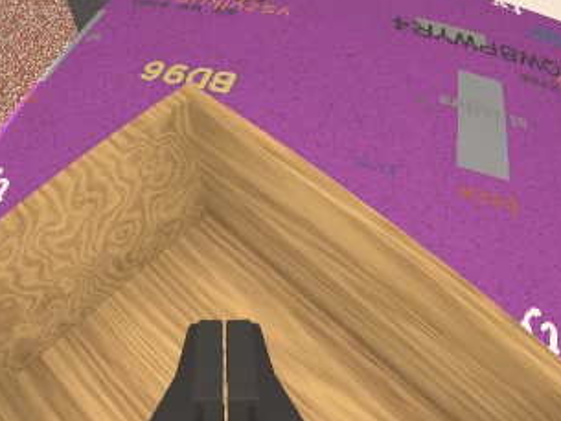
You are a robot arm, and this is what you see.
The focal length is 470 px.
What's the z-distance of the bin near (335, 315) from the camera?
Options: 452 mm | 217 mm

217 mm

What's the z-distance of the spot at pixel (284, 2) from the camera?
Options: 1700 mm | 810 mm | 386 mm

386 mm

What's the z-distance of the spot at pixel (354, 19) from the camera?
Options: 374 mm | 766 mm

374 mm

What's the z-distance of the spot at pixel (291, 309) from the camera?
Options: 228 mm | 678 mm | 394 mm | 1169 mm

228 mm

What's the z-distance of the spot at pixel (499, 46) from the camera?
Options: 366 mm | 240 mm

366 mm

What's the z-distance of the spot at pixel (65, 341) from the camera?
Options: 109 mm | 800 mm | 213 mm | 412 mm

213 mm

